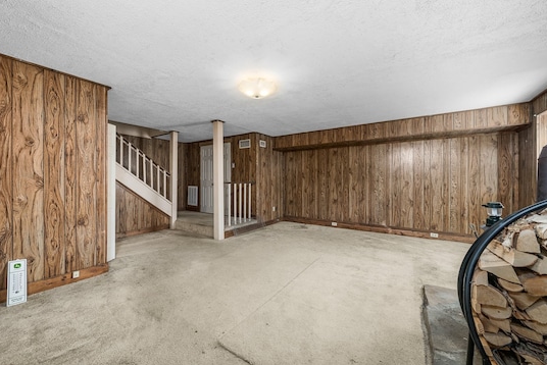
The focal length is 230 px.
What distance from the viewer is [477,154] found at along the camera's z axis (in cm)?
445

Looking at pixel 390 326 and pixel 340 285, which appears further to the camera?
pixel 340 285

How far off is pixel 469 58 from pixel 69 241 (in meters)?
4.37

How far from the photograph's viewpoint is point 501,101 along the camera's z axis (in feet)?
11.5

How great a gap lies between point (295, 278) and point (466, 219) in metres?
3.78

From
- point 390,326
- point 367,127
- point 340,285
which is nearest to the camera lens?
point 390,326

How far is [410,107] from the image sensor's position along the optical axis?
3.71m

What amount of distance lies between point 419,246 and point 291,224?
270 centimetres

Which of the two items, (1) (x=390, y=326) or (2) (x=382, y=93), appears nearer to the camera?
(1) (x=390, y=326)

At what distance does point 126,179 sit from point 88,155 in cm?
222

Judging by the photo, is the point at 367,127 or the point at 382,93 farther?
the point at 367,127

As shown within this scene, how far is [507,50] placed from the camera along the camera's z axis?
210 centimetres

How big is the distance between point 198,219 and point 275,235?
1.97 metres

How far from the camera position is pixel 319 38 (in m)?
1.80

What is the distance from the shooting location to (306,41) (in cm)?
183

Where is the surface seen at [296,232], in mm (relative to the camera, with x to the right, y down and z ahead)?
(455, 1086, 5027)

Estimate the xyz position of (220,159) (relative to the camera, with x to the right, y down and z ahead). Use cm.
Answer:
(-105, -45, 434)

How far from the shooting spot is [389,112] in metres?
3.97

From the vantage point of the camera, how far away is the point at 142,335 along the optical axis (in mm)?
1615

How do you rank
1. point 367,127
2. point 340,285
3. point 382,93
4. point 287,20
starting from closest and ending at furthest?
1. point 287,20
2. point 340,285
3. point 382,93
4. point 367,127

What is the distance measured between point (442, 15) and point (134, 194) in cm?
524

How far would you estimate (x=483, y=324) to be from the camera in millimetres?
1244

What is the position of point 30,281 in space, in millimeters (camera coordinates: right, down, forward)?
(-2361, 958, 2029)
